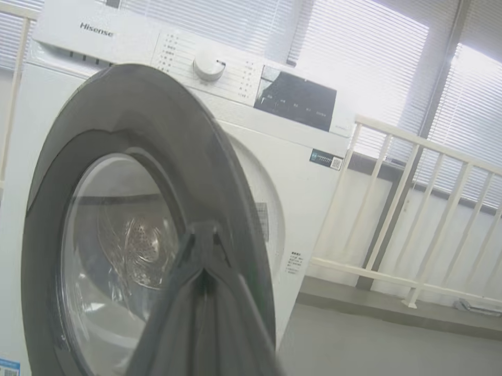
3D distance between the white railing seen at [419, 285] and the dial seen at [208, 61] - 1962 mm
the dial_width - 55 mm
